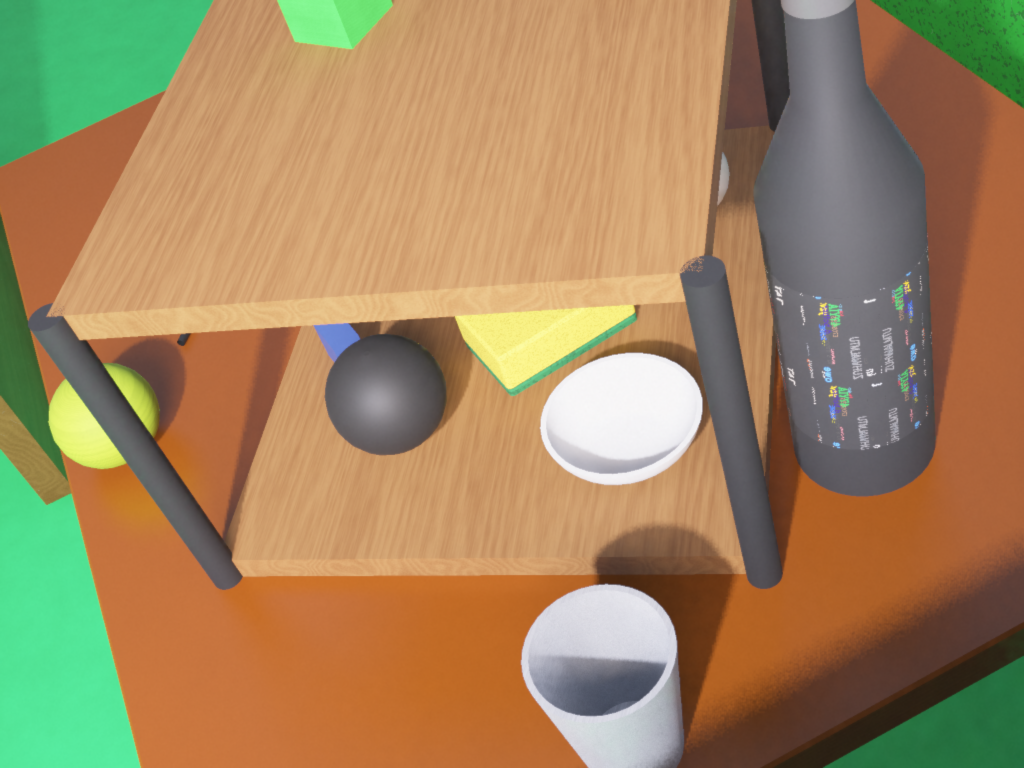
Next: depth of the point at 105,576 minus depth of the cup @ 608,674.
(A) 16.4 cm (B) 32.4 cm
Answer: (A)
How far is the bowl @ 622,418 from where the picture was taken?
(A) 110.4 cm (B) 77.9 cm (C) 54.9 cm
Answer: (B)
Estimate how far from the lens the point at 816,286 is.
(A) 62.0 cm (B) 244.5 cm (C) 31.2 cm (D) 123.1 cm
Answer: (A)
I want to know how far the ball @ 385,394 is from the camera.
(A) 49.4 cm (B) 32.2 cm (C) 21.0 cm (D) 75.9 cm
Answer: (D)
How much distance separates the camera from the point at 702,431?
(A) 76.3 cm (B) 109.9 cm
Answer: (A)
